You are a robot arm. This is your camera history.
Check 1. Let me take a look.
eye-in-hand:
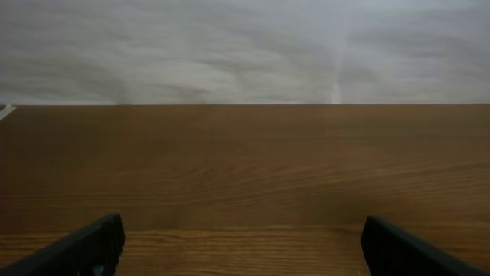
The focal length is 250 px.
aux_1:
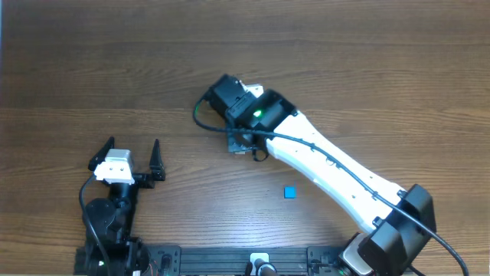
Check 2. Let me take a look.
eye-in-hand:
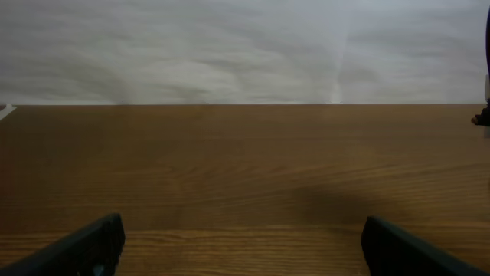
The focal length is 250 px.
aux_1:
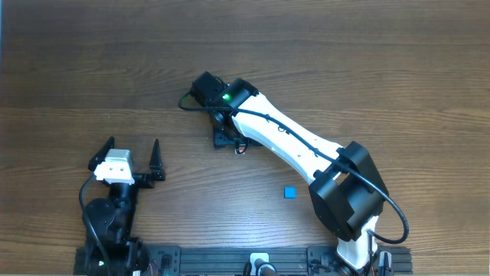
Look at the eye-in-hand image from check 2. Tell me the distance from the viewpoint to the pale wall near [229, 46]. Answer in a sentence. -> It's 57.4 centimetres away.
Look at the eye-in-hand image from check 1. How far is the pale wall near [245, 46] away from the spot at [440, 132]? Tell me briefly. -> Around 46.4 centimetres.
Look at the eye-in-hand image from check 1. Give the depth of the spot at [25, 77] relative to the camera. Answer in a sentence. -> It's about 59.5 centimetres away.
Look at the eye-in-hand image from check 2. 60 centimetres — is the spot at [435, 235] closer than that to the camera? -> yes
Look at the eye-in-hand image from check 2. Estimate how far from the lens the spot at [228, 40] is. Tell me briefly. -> Somewhere near 56.7 centimetres.
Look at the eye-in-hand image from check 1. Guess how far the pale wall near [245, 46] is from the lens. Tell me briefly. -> About 57.5 centimetres.
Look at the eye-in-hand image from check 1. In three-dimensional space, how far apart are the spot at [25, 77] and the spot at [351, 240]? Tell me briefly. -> About 76.6 centimetres apart.
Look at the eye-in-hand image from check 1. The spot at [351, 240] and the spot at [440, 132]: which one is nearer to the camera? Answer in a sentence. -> That's the spot at [351, 240].
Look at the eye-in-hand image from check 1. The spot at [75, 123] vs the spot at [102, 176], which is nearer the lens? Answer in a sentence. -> The spot at [102, 176] is the nearer one.
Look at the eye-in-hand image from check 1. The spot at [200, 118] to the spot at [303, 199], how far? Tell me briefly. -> About 31.5 centimetres.
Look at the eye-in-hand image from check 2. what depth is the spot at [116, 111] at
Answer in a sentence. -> I'd estimate 60.2 centimetres.
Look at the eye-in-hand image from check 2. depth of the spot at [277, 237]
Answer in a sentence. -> It's roughly 29.7 centimetres from the lens.
